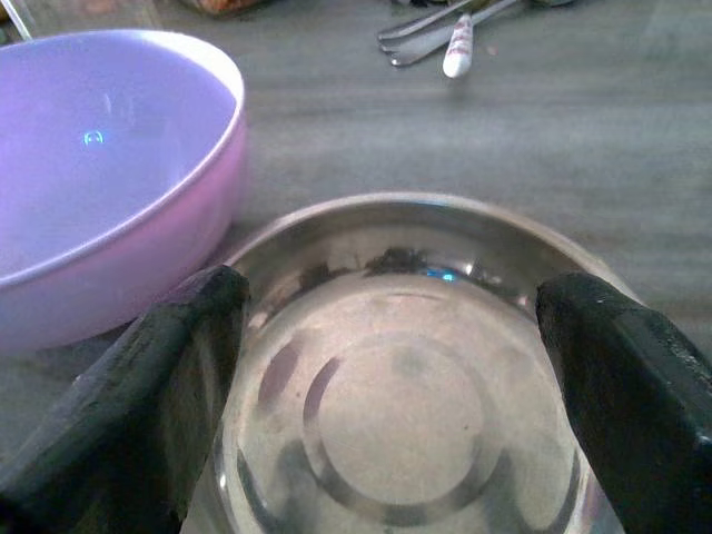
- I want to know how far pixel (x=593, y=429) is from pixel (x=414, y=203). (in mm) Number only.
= 96
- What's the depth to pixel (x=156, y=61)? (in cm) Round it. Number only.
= 18
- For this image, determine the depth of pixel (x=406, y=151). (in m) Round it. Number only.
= 0.22
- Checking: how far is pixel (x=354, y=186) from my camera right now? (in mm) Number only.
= 202
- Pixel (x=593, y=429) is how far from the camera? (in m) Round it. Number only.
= 0.08
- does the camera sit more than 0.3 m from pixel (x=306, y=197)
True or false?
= False.
